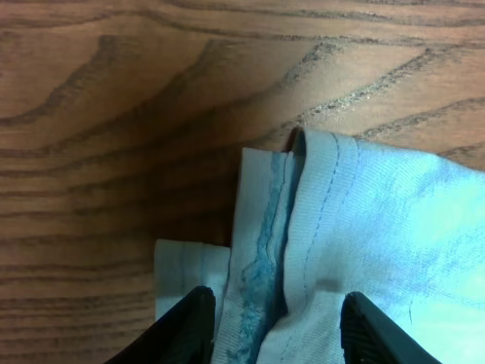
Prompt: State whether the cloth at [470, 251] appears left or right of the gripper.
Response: Right

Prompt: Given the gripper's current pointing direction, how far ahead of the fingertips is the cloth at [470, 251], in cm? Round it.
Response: About 2 cm

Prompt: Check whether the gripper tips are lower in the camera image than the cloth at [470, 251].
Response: Yes

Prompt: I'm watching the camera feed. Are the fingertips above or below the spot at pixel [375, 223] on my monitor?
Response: Below

